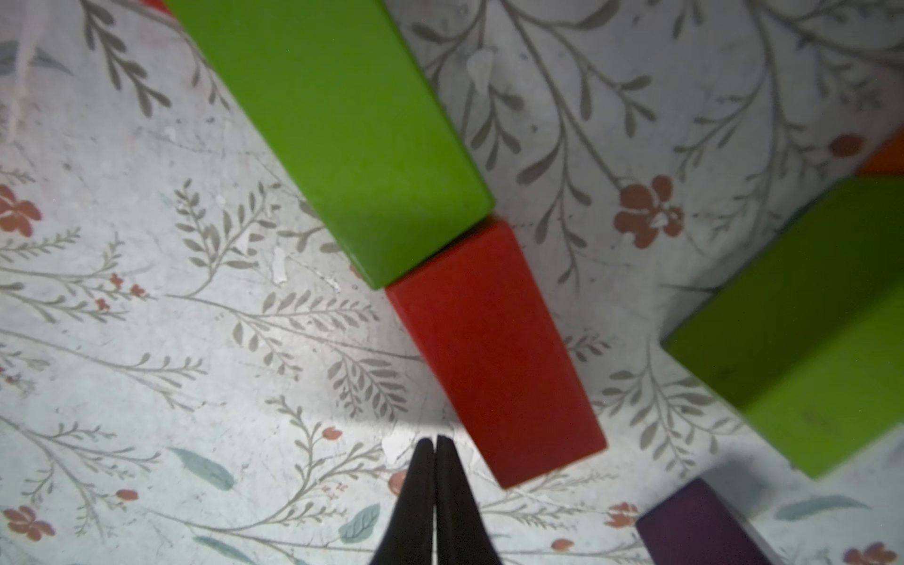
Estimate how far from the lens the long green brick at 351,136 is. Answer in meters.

about 0.055m

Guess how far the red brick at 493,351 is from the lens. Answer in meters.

about 0.069m

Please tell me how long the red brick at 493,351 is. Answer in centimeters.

about 5.8cm

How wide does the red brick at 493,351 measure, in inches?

about 1.1in

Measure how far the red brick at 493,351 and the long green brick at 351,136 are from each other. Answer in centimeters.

about 4.9cm

